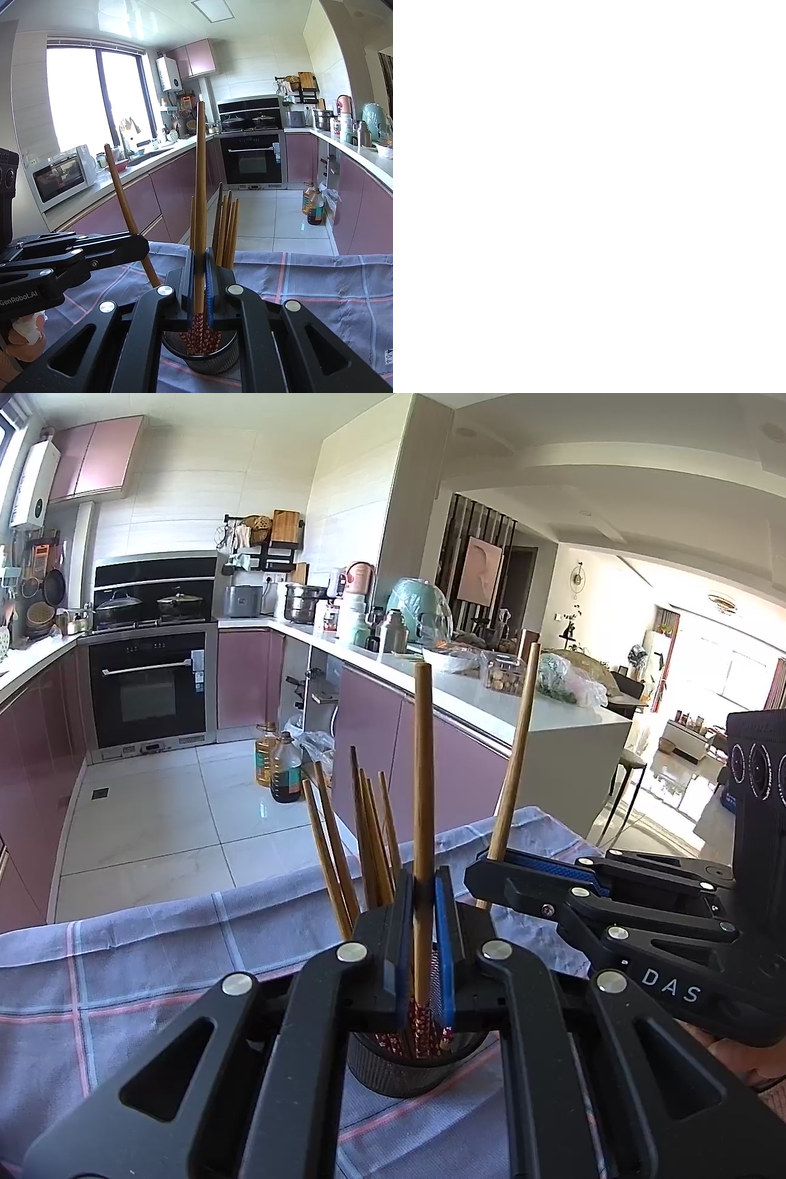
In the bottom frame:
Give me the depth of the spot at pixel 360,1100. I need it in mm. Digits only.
194

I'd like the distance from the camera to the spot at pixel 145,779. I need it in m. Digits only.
1.773

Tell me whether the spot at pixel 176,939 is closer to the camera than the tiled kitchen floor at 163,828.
Yes

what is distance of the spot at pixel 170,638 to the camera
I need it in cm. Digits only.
175.7

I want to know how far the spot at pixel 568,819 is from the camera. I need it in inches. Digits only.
39.5

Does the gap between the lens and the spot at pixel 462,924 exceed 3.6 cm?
Yes

